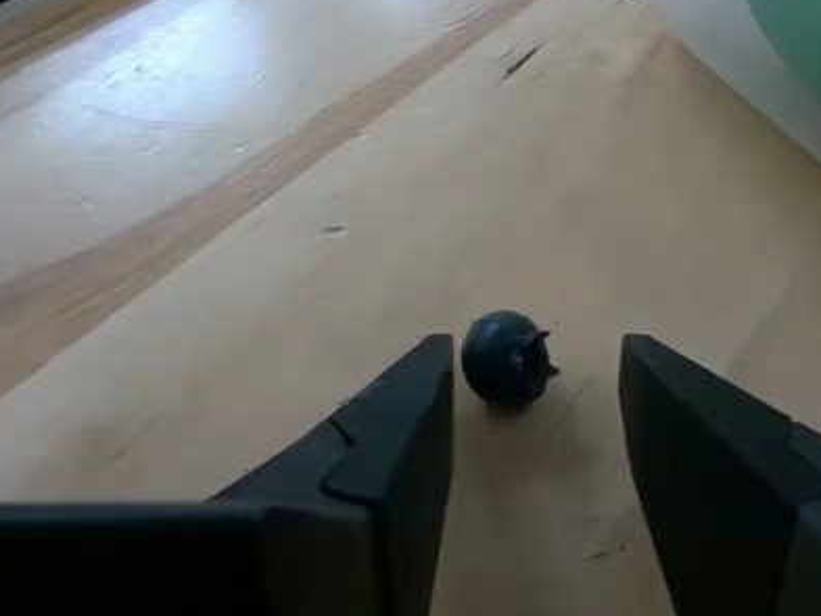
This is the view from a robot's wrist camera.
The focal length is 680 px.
Lining up the fingers on the small dark blue berry at (x=508, y=362) means moving them 0.7 cm to the left and 0.1 cm up.
The small dark blue berry at (x=508, y=362) sits 10.9 cm from the camera.
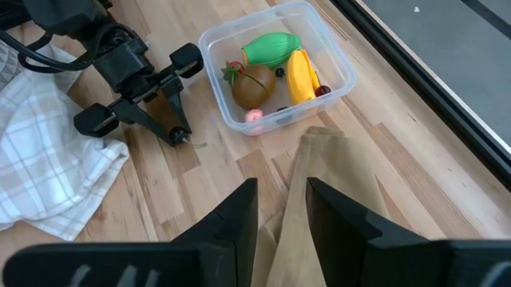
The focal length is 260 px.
Lining up the fingers on the yellow banana at (x=302, y=76) means moving them 4.6 cm to the right and 1.8 cm up.
The yellow banana at (x=302, y=76) sits 35.6 cm from the camera.
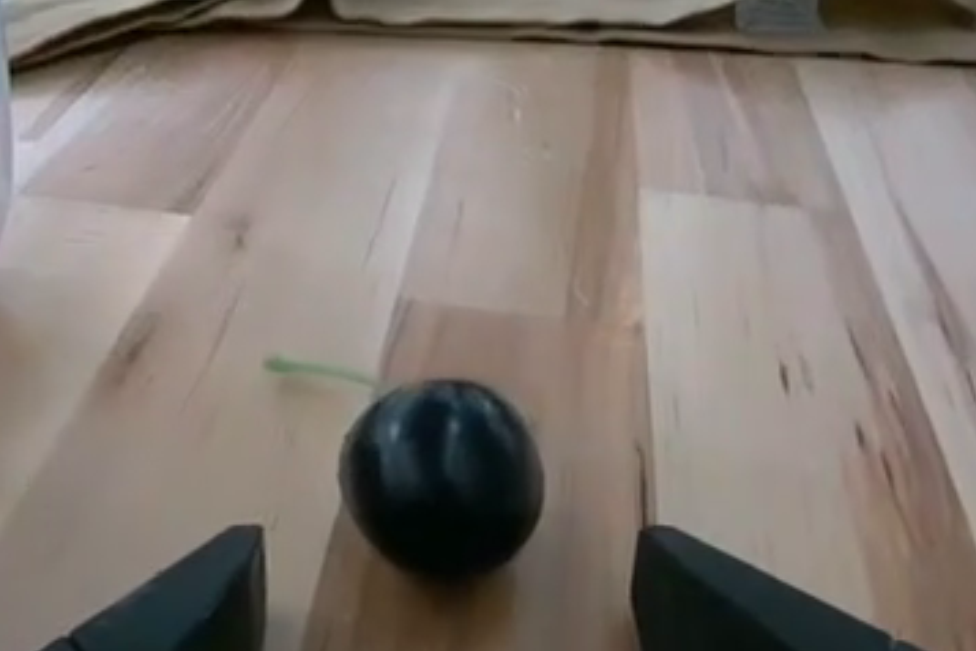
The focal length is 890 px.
Lining up the fingers on the thin green stem at (x=326, y=370) means moving them 2.0 cm to the left and 1.4 cm up.
The thin green stem at (x=326, y=370) sits 14.2 cm from the camera.
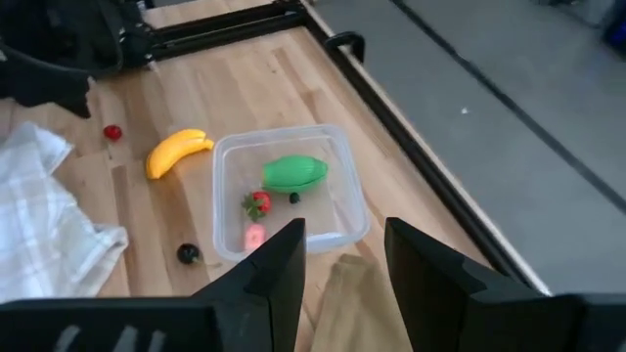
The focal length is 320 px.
Lining up the fingers on the dark berry at (x=188, y=253) means moving them 16.7 cm to the left and 16.3 cm down.
The tupperware at (x=341, y=211) sits 43.0 cm from the camera.
